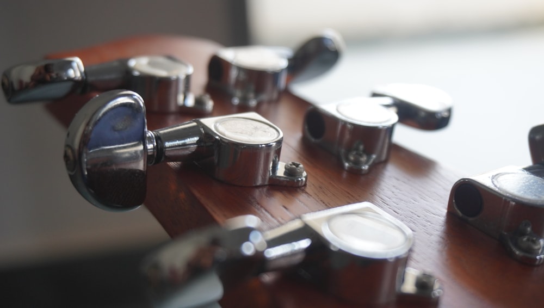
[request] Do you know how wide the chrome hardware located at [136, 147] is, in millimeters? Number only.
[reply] 18
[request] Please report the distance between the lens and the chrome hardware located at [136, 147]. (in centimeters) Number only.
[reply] 16.2
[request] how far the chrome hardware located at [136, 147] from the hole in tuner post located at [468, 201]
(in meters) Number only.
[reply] 0.060
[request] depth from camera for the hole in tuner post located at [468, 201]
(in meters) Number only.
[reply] 0.169
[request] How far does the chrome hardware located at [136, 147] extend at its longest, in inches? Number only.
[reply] 1.7
